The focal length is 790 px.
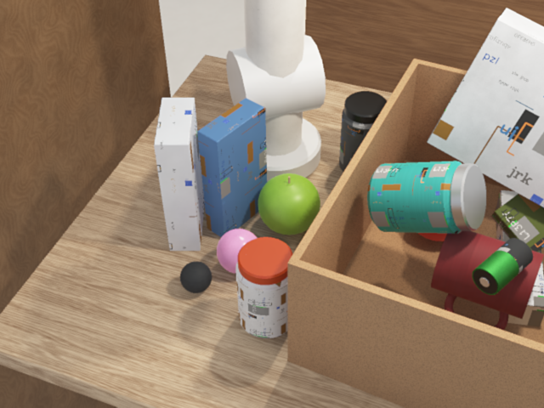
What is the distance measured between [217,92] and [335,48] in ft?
1.13

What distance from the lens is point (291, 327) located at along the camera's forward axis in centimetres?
86.5

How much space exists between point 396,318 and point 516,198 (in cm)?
27.2

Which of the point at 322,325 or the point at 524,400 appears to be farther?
the point at 322,325

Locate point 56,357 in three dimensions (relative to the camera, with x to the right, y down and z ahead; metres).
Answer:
(-0.253, 0.180, 0.920)

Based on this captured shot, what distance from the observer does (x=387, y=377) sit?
0.85 metres

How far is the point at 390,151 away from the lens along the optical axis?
3.443 ft

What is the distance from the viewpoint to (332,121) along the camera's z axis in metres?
1.23

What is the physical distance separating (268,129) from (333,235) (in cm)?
24.8

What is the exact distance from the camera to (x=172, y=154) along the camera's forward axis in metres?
0.92

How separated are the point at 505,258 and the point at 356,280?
16.6cm

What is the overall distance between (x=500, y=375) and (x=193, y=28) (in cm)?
209.6

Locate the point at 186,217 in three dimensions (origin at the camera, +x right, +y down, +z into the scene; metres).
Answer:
(-0.108, 0.017, 0.995)

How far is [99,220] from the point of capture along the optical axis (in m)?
1.08

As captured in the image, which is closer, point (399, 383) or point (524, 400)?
point (524, 400)

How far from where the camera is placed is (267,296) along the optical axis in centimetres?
87.6

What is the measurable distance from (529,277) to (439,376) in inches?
5.97

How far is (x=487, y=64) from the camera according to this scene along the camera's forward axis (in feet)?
2.89

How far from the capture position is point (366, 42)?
1501 millimetres

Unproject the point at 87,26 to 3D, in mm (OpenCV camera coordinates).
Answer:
(-271, -261, 1156)
